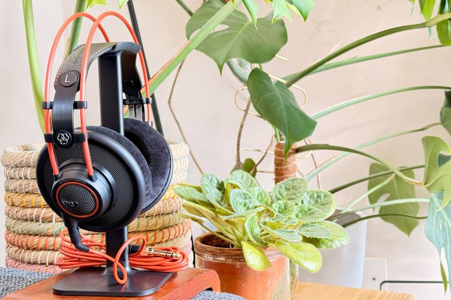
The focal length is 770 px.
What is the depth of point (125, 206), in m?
0.769
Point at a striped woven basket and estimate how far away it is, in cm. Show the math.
Position in the image: (48, 225)
Opposite edges: (5, 214), (190, 221)
Apparent size = sqrt((190 - 5)^2 + (221 - 214)^2) = 185 px
Actual size ≈ 26.2 cm
Distance = focal length * actual size / apparent size = 770 * 26.2 / 185 = 109.0 cm
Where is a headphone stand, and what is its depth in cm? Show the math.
Position in the image: (117, 237)
Opposite edges: (111, 295), (113, 53)
Apparent size = sqrt((113 - 111)^2 + (295 - 53)^2) = 242 px
Actual size ≈ 25.4 cm
Distance = focal length * actual size / apparent size = 770 * 25.4 / 242 = 80.8 cm
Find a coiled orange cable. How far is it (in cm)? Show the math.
Position in the image: (102, 257)
Opposite edges: (59, 252), (188, 262)
Apparent size = sqrt((188 - 59)^2 + (262 - 252)^2) = 129 px
Actual size ≈ 14.0 cm
Distance = focal length * actual size / apparent size = 770 * 14.0 / 129 = 83.6 cm
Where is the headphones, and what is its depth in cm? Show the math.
Position in the image: (100, 154)
Opposite edges: (86, 250), (90, 15)
Apparent size = sqrt((90 - 86)^2 + (250 - 15)^2) = 235 px
Actual size ≈ 23.0 cm
Distance = focal length * actual size / apparent size = 770 * 23.0 / 235 = 75.4 cm
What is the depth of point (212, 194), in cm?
95.5
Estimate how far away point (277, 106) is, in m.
1.195
